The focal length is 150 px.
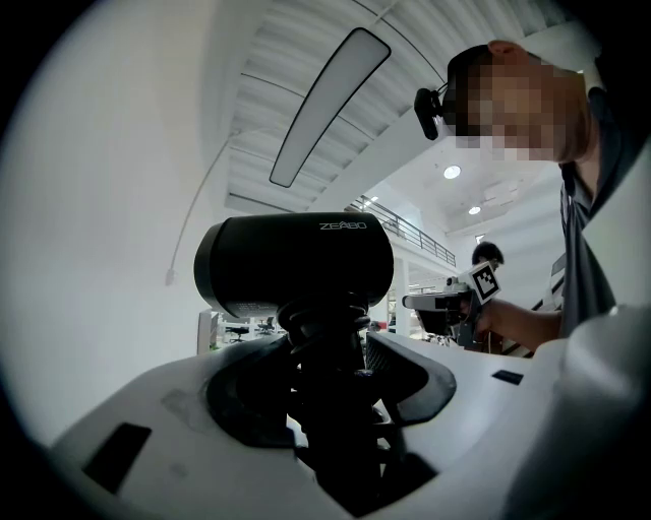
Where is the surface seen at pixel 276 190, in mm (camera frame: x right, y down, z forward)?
(-637, -841, 1733)

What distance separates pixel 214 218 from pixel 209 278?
1802mm

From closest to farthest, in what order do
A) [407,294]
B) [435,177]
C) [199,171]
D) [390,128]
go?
[199,171], [390,128], [407,294], [435,177]

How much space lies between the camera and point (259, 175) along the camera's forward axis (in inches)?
58.12

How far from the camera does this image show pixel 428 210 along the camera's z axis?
17.843 ft

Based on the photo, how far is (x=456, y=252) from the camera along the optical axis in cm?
597.3

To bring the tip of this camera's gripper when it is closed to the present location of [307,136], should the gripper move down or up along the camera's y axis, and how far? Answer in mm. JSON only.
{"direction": "up", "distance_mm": 789}

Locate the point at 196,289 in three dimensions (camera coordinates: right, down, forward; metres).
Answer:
(-1.301, 0.307, 1.236)

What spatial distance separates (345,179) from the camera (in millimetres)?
1433

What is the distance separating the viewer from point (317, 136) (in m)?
0.774

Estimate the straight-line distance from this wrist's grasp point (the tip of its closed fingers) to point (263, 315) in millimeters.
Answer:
59

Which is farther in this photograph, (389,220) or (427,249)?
(427,249)

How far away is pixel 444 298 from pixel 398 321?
346.0cm

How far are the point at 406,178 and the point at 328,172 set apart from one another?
3961mm

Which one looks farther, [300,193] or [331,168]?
[300,193]

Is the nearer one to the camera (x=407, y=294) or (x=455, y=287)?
(x=455, y=287)

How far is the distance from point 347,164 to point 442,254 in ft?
19.996

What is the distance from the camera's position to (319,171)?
1447 millimetres

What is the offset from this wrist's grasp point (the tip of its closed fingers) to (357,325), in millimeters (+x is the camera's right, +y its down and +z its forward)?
(11, -9, -14)

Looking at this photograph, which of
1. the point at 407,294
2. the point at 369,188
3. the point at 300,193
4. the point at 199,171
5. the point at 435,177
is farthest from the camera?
the point at 435,177

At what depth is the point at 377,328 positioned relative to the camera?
410.9cm

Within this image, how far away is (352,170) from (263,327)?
599.1 cm

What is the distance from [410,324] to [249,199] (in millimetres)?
3894

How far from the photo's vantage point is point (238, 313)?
0.108m

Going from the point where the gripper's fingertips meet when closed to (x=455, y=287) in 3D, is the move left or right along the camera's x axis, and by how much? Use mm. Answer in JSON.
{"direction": "right", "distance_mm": 289}

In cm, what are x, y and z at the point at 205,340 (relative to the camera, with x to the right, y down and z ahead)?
(-143.2, 95.9, 139.4)

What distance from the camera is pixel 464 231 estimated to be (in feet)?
18.137
